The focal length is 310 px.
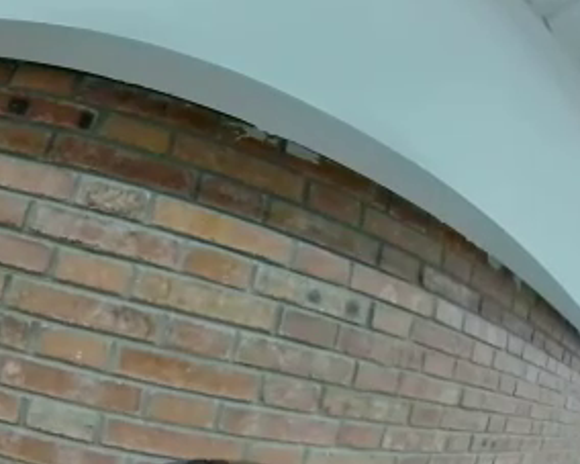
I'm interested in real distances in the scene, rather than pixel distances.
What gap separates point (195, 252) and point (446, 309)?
559 millimetres

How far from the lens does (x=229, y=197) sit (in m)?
0.49

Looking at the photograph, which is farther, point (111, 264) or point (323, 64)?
point (323, 64)

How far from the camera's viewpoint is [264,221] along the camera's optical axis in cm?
50.5

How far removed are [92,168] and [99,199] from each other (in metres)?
0.05

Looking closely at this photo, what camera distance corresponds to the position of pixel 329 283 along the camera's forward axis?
538 millimetres

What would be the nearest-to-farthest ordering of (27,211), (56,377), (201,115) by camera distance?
(56,377), (27,211), (201,115)

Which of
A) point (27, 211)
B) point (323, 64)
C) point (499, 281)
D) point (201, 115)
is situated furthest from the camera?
point (499, 281)

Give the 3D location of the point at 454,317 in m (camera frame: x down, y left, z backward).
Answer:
(0.177, -0.384, -0.682)

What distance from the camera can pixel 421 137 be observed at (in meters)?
0.51

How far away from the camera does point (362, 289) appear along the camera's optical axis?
56.9cm

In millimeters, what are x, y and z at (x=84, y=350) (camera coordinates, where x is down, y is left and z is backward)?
(153, 279, -338)

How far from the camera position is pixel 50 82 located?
39.8 centimetres

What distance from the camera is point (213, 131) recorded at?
0.50 m

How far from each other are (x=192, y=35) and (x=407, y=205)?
49.7 centimetres

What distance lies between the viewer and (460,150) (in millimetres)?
557

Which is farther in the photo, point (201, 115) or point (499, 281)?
point (499, 281)

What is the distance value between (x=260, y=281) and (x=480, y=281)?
596 mm

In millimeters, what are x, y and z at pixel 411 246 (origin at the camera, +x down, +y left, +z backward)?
(23, -249, -647)

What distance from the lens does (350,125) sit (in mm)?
444

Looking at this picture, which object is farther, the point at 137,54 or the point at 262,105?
the point at 262,105

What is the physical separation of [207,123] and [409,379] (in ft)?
2.01

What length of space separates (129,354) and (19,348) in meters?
0.16
